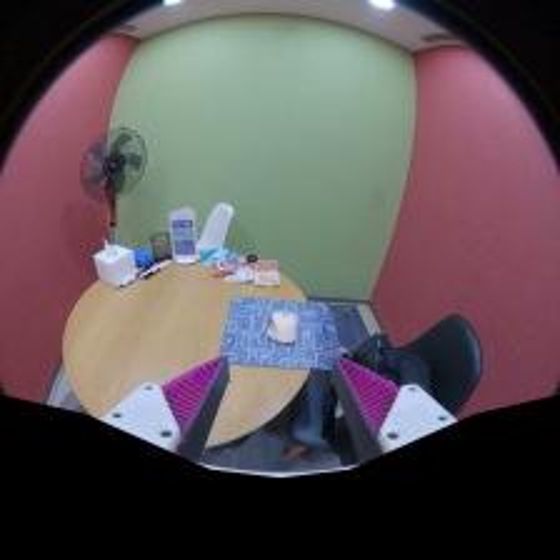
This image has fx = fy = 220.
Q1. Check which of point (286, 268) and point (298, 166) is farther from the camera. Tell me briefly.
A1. Comparing point (286, 268) with point (298, 166), the object at greater depth is point (286, 268).

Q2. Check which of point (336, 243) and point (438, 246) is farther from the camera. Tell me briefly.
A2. Comparing point (336, 243) with point (438, 246), the object at greater depth is point (336, 243).

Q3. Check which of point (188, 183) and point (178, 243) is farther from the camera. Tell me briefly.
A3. Comparing point (188, 183) with point (178, 243), the object at greater depth is point (188, 183).

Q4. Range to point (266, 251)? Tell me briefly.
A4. Point (266, 251) sits 5.5 ft from the camera.

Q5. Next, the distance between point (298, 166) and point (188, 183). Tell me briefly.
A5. Measured point to point, point (298, 166) and point (188, 183) are 2.6 ft apart.

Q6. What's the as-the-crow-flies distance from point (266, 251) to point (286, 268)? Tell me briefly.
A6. Straight-line distance, point (266, 251) to point (286, 268): 0.7 ft.

